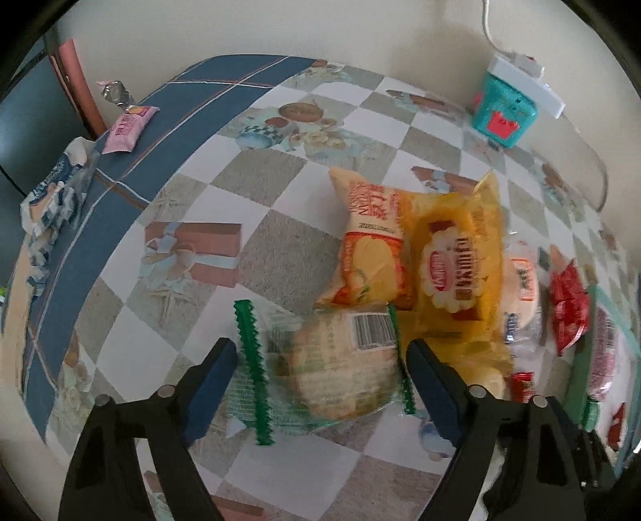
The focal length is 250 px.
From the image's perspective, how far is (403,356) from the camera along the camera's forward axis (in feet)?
0.366

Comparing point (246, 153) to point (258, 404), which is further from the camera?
point (246, 153)

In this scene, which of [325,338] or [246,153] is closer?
[325,338]

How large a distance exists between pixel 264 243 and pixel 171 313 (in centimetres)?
8.4

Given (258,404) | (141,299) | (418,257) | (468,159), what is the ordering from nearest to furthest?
1. (258,404)
2. (418,257)
3. (141,299)
4. (468,159)

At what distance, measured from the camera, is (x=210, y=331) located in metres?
0.146

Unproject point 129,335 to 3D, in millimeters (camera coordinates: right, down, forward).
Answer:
(-142, 45, 140)

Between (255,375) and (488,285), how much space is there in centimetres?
11.9

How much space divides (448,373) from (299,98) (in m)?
0.315

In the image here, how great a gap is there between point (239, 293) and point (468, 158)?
0.897 feet

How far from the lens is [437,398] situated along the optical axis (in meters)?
0.074

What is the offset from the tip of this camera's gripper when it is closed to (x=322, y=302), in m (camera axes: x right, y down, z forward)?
(0.002, -0.020, 0.004)

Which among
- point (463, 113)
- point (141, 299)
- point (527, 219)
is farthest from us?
point (463, 113)

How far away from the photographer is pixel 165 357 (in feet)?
0.450

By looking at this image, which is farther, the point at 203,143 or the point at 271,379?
the point at 203,143

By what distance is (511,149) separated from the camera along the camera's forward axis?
0.245 metres

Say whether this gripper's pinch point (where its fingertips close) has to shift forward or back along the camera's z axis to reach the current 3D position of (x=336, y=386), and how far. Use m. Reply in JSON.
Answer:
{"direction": "back", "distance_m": 0.037}

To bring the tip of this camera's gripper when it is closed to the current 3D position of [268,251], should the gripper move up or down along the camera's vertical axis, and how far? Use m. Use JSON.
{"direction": "up", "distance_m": 0.051}

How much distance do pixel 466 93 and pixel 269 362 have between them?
43.7cm

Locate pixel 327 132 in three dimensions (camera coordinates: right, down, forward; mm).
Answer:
(9, -145, 220)

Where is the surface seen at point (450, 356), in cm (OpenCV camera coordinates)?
(7.4, 4.6, 12.0)

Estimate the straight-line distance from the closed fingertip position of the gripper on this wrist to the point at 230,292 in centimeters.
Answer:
6.9

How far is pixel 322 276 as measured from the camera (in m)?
0.163

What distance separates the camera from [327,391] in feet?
0.305

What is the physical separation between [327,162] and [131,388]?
244mm

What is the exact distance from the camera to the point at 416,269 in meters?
0.123

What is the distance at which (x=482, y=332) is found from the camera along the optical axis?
0.339ft
